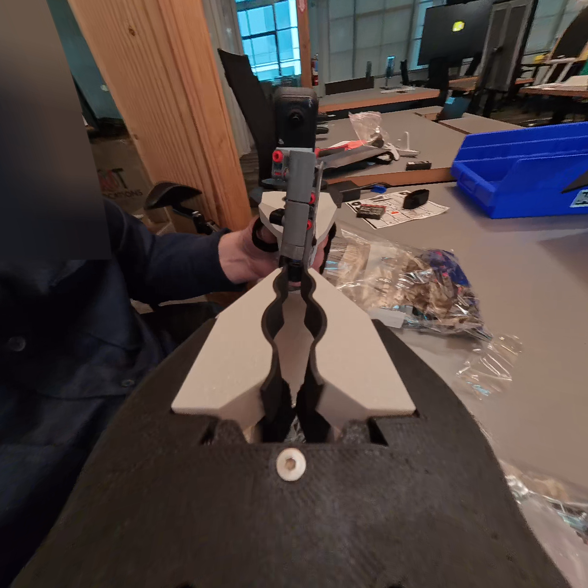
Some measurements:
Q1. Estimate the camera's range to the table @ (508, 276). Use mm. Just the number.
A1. 339

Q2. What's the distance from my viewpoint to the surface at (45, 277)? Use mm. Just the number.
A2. 220

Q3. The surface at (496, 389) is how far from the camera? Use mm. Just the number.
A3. 229

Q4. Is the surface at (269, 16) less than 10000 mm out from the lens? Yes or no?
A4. Yes.

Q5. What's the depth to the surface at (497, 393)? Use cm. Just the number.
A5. 22.6

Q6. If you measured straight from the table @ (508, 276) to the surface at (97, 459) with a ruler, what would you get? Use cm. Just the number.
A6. 44.7

